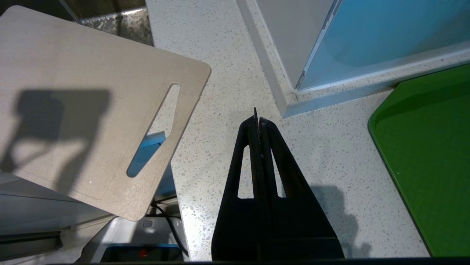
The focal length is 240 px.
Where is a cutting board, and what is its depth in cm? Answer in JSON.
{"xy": [87, 80], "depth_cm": 35.3}
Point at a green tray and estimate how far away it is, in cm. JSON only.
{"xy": [420, 120], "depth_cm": 37.7}
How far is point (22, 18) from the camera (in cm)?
38.3
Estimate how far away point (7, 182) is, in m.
0.343
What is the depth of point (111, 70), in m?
0.363
